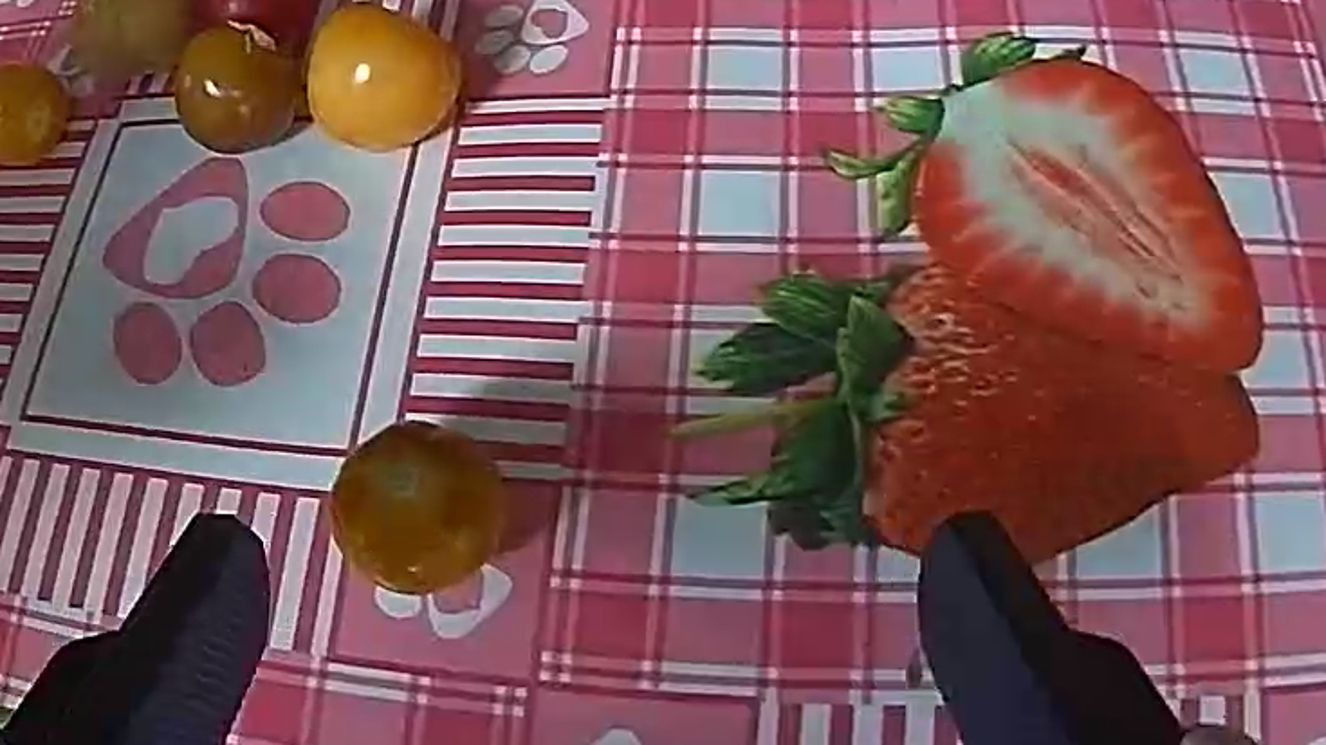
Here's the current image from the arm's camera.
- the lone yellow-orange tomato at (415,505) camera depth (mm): 133
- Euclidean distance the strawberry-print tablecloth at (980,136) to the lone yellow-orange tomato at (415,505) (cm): 10.3
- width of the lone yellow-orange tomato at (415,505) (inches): 0.9
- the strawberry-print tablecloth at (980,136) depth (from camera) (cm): 16.7
